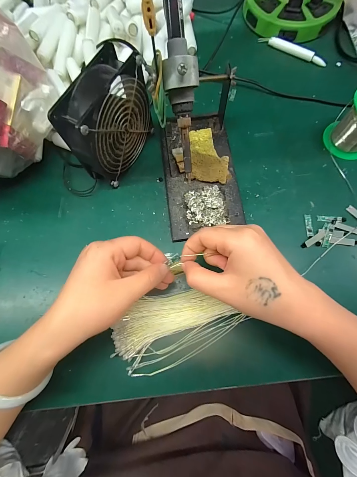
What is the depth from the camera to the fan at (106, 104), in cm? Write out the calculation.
Opposite edges: (139, 52), (66, 144)
Actual size parallel to the image plane ≈ 14.8 cm
Size in the image = sqrt((139 - 66)^2 + (144 - 52)^2) = 117 px
Focal length ≈ 220 px
Distance from the camera = focal length * actual size / size in the image = 220 * 14.8 / 117 = 27.8 cm
